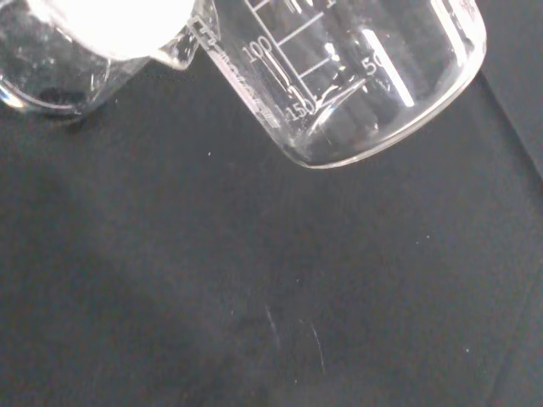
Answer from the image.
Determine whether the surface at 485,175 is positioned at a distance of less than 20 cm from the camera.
Nope
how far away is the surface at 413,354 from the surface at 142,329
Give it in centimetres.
21 cm
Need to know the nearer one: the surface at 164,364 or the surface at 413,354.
The surface at 164,364
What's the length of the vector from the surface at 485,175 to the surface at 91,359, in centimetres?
37 cm
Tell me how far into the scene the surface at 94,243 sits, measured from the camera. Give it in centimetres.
25 cm
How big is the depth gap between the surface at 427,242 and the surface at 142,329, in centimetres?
15 cm
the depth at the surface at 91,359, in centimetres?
24 cm
